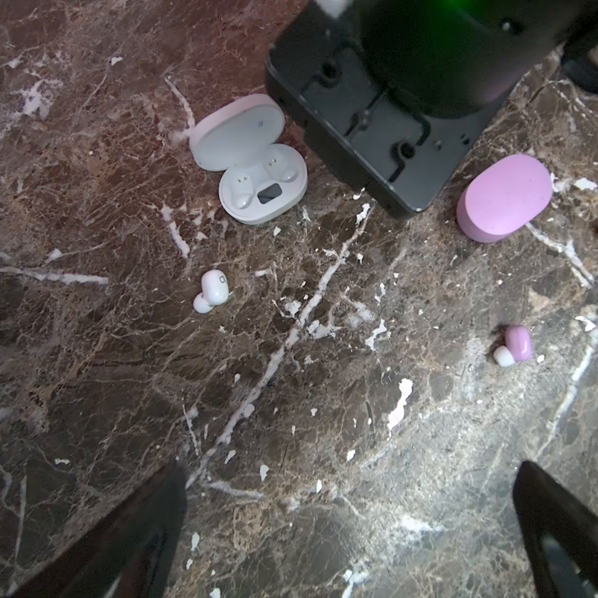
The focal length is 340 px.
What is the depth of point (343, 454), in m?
0.211
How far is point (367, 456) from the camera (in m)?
0.211
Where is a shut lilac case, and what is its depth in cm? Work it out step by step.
Location: (504, 199)
Edge pixels: (483, 171), (523, 225)
Span in the image = √((523 - 483)² + (225 - 171)²) = 67 px
True span ≈ 4.1 cm
Depth = focal length · true span / span in the image = 340 · 4.1 / 67 = 20.8 cm
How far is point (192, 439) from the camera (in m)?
0.212
